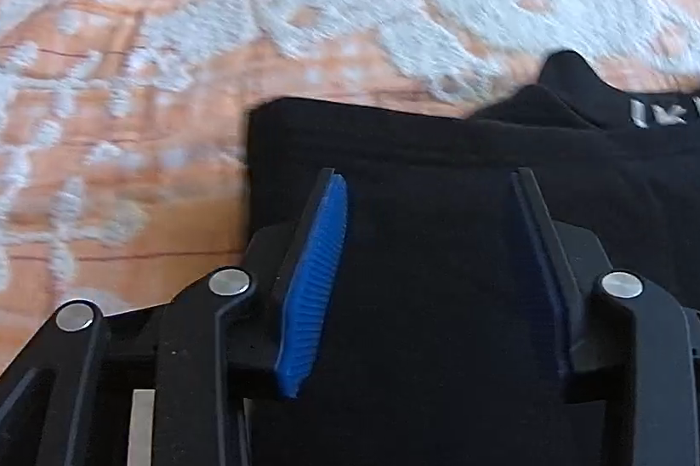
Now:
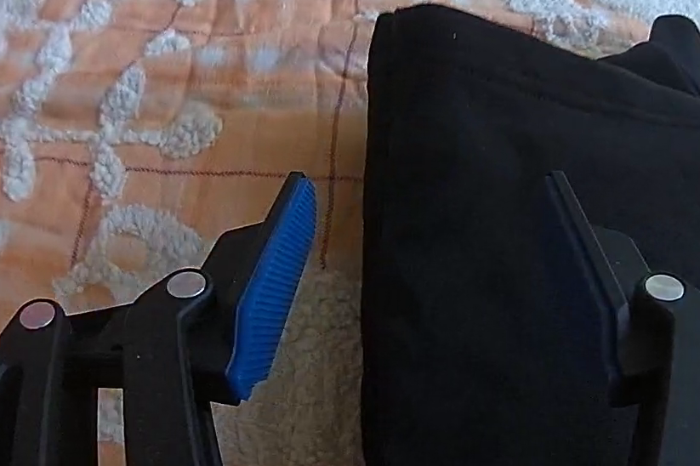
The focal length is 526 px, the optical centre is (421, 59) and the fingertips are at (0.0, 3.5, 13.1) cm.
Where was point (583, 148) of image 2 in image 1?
[444, 200]
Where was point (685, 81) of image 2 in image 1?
[571, 114]
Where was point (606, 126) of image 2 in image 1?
[469, 176]
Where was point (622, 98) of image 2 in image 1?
[489, 148]
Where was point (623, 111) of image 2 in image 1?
[491, 160]
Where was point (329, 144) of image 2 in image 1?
[233, 224]
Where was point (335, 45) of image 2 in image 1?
[236, 137]
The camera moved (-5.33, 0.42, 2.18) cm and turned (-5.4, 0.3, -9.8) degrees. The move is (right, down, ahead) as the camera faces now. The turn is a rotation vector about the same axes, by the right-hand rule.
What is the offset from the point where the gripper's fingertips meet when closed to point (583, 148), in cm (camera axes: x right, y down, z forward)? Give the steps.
In image 1: (444, 200)
Lens distortion: small
With the camera's turn undone = (444, 200) rotated by (5.4, -0.3, 9.8) degrees = (421, 150)
Shift in x = 421 − 583 = -162 px
Pixels from centre = 421 − 421 = 0 px
Depth = (focal length × move right − pixels from centre × move ahead) / shift = (526 × (-5.33) − 0 × 2.18) / (-162) = (-2803.58 − 0) / (-162) = -2803.58 / (-162) = 17.3 cm
Right of the camera ≈ 5.6 cm
Down from the camera ≈ 3.0 cm
From the fingertips = (right, down, depth) − fingertips = (5.6, 3.0, 17.3) − (0.0, 3.5, 13.1) = (5.6, -0.5, 4.2) cm
Between the fingers? no
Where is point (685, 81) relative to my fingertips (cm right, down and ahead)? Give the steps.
In image 1: (571, 114)
Lens distortion: too large to triangulate
Estimated depth ≈ 20.9 cm
Right of the camera ≈ 11.5 cm
Down from the camera ≈ 0.9 cm
From the fingertips = (right, down, depth) − fingertips = (11.5, 0.9, 20.9) − (0.0, 3.5, 13.1) = (11.5, -2.6, 7.8) cm
Between the fingers? no
